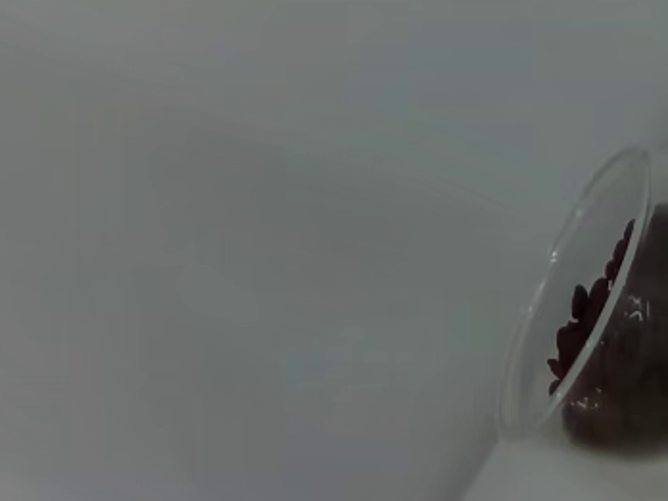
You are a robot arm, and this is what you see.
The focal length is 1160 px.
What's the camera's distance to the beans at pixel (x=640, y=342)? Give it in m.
Depth: 0.270m.
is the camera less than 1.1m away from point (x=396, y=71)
yes
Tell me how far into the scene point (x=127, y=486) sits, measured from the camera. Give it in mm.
Point (x=127, y=486) sits about 709mm away.
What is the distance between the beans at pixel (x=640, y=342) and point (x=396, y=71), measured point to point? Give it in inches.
Approximately 13.2in.
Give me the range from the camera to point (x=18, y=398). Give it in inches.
Its depth is about 27.3in.
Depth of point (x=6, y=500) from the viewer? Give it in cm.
It's about 72.6cm away.
